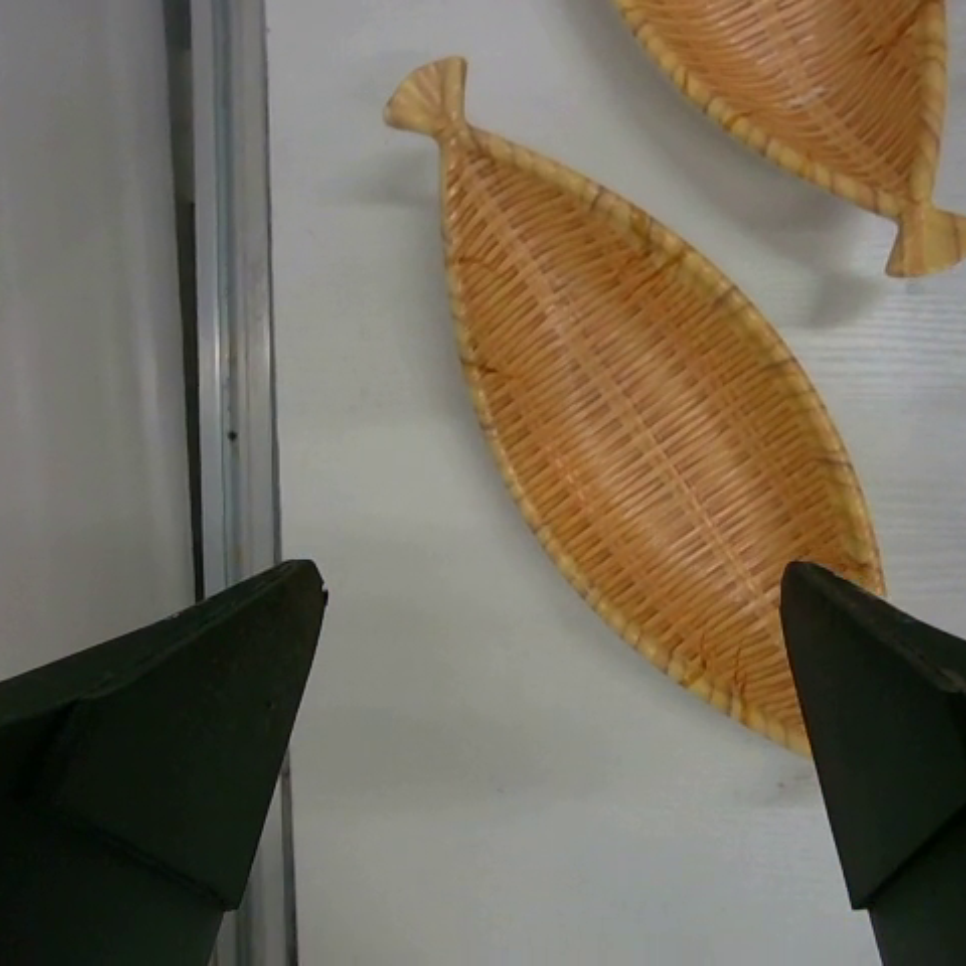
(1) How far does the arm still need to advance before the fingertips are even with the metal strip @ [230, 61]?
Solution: approximately 28.3 cm
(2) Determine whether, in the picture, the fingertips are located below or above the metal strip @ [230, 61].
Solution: below
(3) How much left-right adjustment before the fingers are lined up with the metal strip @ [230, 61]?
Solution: left by 15.2 cm
